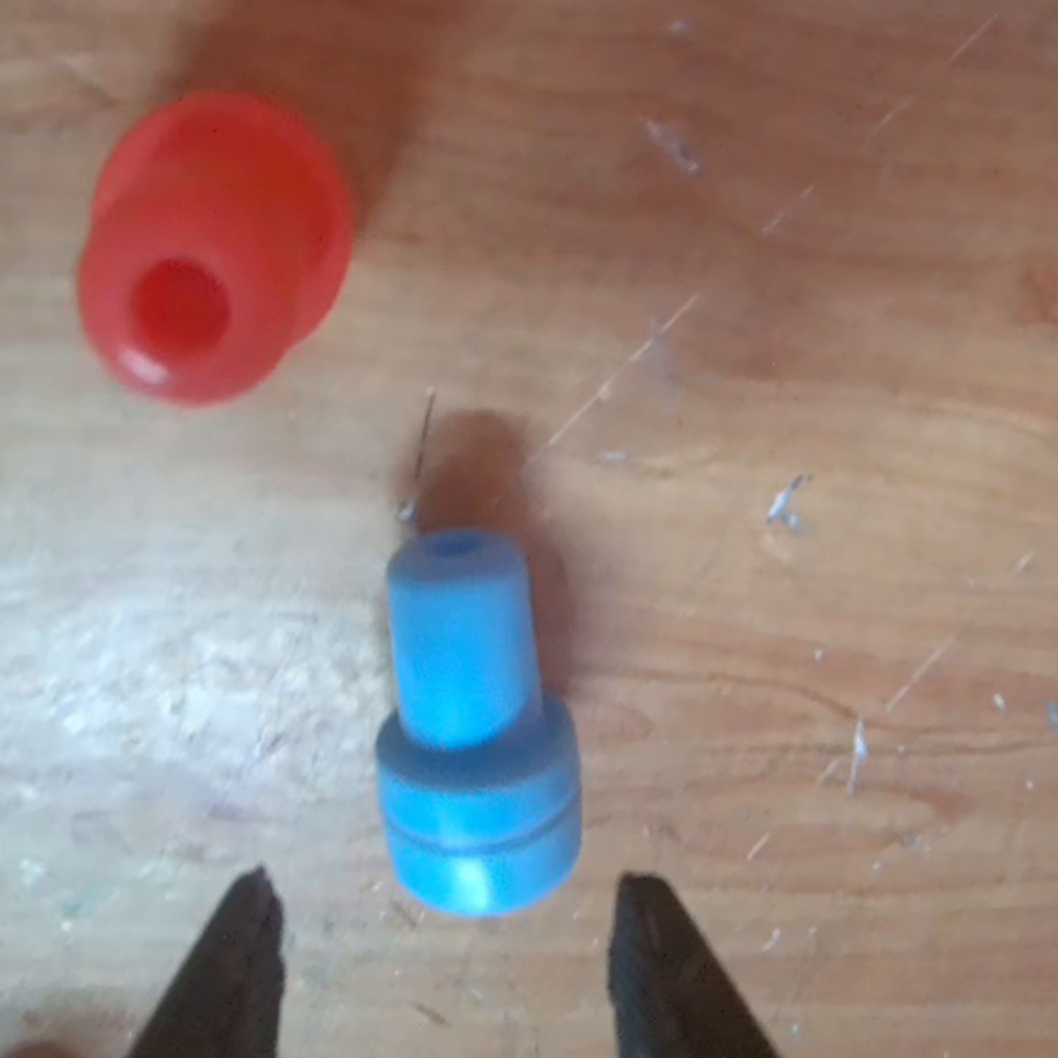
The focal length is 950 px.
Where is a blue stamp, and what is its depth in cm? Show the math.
Pixel: (470, 728)
Endpoints: (470, 530), (483, 916)
Size in pixels = √((483 − 470)² + (916 − 530)²) = 386 px
Physical size ≈ 4.5 cm
Depth = focal length × physical size / size in pixels = 950 × 4.5 / 386 = 11.1 cm
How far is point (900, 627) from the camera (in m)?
0.139
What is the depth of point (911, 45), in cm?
11.1
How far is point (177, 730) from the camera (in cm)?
13.4
